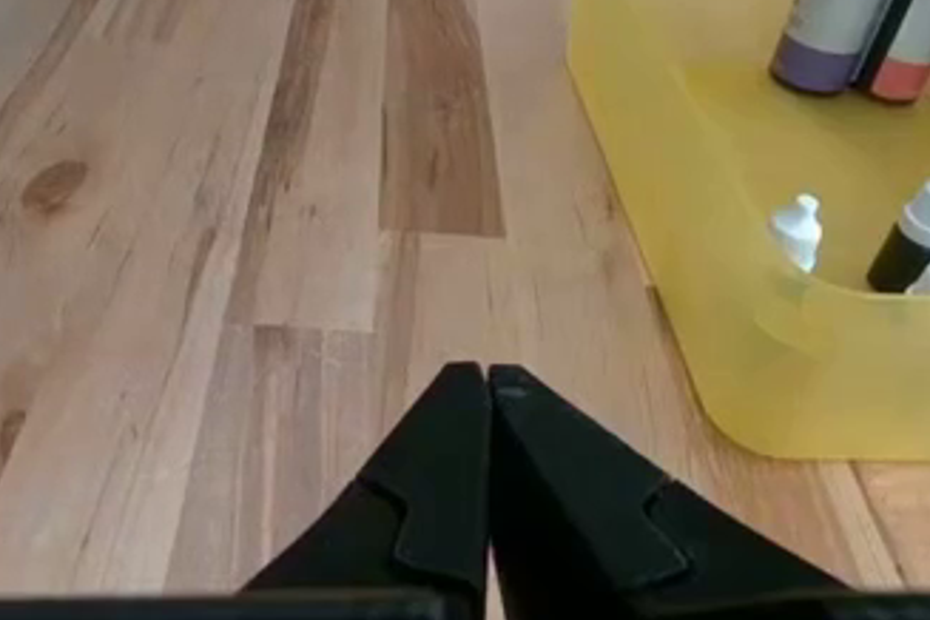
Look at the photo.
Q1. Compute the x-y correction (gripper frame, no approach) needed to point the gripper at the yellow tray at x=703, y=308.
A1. It's 3.0 inches to the right and 2.0 inches down.

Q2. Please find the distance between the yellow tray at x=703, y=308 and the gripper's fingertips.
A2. Around 6.4 inches, I'd say.

